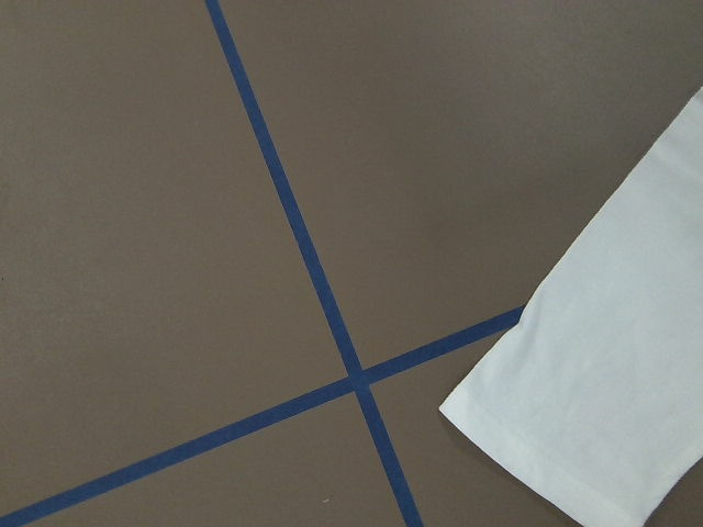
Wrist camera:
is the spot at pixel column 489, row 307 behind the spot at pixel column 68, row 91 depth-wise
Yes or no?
No.
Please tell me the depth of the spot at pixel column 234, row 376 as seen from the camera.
~33.0 cm.
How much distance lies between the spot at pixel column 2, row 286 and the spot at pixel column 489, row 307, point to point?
~33.2 cm.
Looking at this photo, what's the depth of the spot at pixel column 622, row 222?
~34.1 cm.
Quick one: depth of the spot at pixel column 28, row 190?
~36.8 cm.
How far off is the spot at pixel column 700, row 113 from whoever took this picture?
~35.7 cm.
